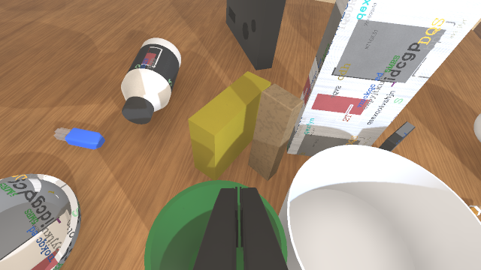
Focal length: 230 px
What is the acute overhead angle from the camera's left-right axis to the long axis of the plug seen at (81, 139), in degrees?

11

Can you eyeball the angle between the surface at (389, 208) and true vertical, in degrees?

4

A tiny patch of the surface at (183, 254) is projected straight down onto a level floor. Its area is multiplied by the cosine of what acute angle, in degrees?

82

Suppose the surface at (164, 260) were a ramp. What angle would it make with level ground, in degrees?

82

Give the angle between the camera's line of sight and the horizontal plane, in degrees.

50

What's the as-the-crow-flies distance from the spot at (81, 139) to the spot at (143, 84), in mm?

86

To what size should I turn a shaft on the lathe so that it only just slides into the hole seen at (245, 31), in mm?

28

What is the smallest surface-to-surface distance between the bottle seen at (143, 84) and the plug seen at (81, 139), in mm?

30

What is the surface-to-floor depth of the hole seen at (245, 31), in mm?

9

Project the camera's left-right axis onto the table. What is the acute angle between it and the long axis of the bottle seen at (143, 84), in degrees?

89

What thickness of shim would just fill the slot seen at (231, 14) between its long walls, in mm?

16

